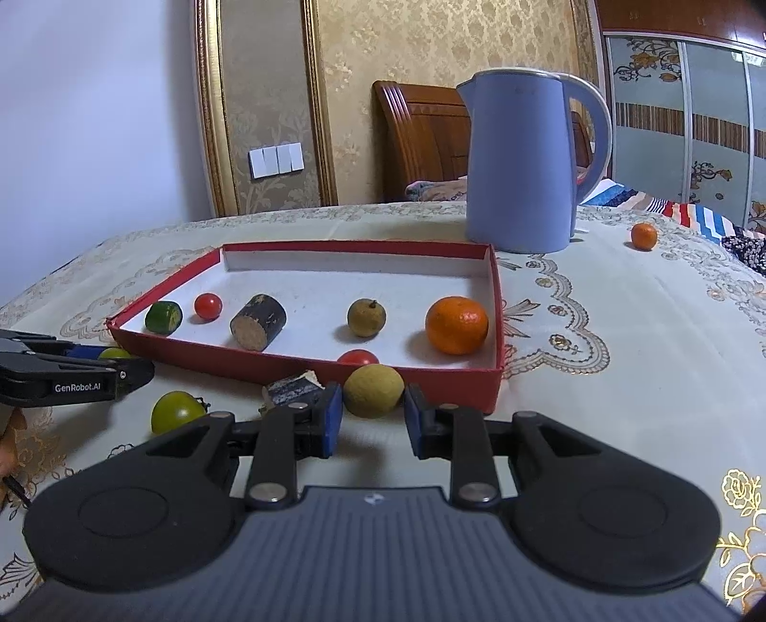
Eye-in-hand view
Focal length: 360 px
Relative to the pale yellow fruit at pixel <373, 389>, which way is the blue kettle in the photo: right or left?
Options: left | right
right
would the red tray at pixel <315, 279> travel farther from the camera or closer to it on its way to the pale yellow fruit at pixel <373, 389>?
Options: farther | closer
closer
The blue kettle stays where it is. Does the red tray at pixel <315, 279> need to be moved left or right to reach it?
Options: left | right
right
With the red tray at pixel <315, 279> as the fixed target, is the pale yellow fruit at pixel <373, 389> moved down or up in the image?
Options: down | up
up
